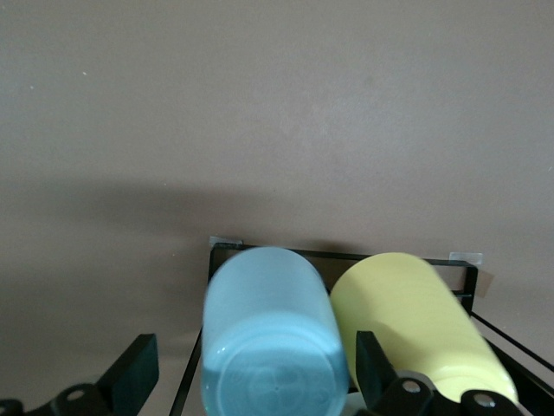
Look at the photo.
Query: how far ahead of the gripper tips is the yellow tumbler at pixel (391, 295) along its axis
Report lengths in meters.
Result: I'd say 0.018 m.
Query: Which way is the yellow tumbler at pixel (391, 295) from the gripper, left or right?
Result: Going by the photo, right.
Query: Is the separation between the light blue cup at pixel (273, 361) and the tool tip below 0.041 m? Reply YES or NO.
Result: YES
